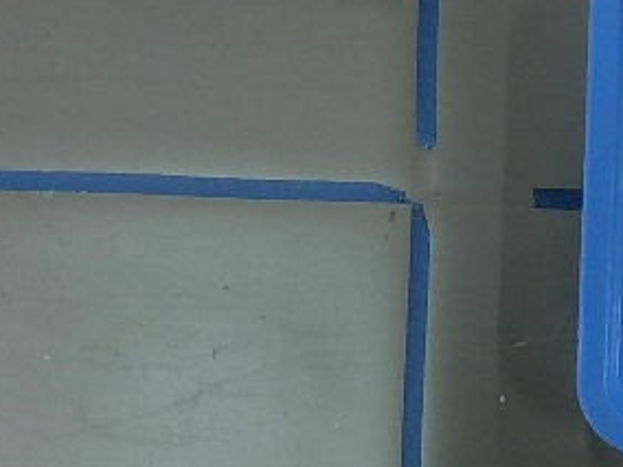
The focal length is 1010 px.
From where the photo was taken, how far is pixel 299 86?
519 mm

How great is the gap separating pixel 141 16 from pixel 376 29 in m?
0.118

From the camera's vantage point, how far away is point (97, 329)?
0.534 metres

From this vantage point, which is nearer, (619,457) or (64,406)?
(619,457)

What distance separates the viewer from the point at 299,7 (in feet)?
1.698

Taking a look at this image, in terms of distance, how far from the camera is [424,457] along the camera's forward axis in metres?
0.515

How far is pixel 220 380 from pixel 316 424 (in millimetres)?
54

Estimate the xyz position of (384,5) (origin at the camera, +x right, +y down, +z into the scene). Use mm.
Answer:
(37, -115, 512)

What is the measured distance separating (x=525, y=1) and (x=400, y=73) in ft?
0.238

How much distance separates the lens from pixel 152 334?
53.1 centimetres

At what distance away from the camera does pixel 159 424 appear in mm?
531

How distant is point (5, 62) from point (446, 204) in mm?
234

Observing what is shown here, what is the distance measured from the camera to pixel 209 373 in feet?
1.731

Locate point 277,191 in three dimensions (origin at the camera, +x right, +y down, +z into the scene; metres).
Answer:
(-0.017, -0.021, 0.520)

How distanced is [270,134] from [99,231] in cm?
10.0

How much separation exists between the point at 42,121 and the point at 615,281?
0.986 feet

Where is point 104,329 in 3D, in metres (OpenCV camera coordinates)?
(-0.105, 0.049, 0.533)

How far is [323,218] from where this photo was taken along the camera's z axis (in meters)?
0.518

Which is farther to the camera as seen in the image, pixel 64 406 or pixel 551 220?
pixel 64 406

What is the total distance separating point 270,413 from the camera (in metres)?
0.524
